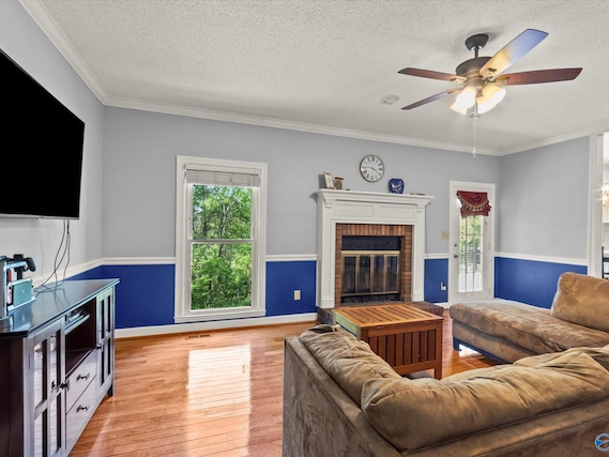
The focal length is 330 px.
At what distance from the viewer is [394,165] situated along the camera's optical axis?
4845mm

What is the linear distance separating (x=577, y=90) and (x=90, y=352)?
15.2ft

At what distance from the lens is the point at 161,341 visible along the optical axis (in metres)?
3.59

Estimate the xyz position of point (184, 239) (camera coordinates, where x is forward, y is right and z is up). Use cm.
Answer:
(391, -140, -13)

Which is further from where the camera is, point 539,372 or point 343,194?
point 343,194

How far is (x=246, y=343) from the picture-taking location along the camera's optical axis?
3.56m

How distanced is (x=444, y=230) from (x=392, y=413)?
187 inches

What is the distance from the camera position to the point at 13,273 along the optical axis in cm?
180

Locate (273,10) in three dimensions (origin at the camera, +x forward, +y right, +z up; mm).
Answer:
(2126, -196, 1411)

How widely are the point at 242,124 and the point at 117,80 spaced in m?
1.37

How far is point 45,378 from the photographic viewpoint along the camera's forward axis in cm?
152

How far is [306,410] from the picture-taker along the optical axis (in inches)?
49.9

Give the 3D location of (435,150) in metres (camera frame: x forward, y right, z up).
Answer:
(5.07, 2.06, 1.23)

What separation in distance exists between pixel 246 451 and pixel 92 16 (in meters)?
2.94

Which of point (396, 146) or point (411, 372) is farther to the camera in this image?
point (396, 146)

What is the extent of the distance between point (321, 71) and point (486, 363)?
3.08 meters

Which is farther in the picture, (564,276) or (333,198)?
(333,198)

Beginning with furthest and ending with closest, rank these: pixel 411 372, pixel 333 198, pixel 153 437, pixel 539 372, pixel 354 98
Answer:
1. pixel 333 198
2. pixel 354 98
3. pixel 411 372
4. pixel 153 437
5. pixel 539 372

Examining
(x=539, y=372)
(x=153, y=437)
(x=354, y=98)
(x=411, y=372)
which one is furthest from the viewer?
(x=354, y=98)

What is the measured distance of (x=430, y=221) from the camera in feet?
16.6

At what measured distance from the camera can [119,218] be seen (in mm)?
3714

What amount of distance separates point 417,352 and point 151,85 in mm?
3494

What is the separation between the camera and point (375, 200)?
454cm
